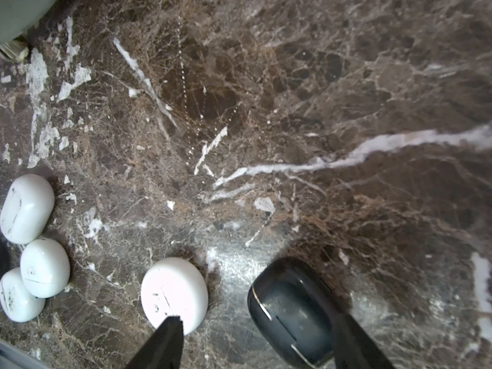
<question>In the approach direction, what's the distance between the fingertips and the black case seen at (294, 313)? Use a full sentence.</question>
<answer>The fingertips would draw level with the black case seen at (294, 313) after a forward move of 1.1 in.</answer>
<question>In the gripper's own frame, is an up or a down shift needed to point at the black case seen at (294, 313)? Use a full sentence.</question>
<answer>In the tool frame, pointing straight at the black case seen at (294, 313) requires the gripper to move down.</answer>
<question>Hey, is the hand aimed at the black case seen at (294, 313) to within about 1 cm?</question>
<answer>No</answer>
